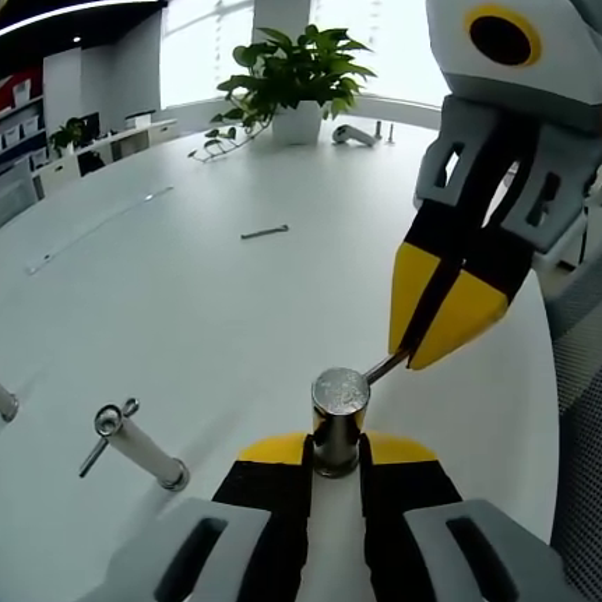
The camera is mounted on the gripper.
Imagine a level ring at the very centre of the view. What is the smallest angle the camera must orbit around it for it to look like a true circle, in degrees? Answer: 50 degrees
